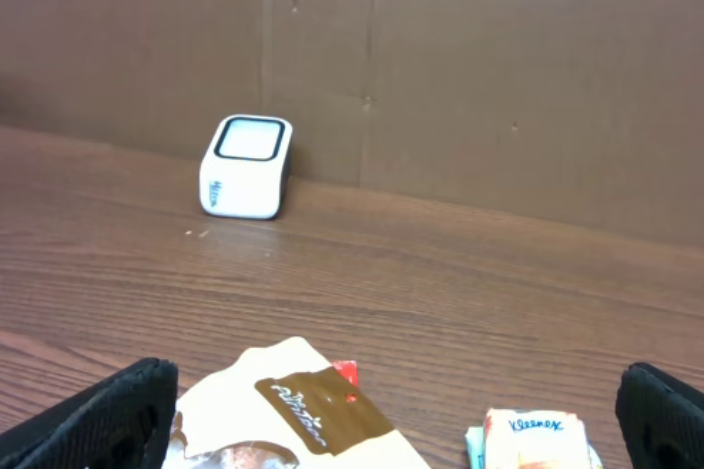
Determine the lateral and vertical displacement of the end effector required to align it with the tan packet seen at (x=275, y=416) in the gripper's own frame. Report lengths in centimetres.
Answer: Shift 7.2 cm left and 14.5 cm down.
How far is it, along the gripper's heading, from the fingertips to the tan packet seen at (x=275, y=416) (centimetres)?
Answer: 12.1 cm more.
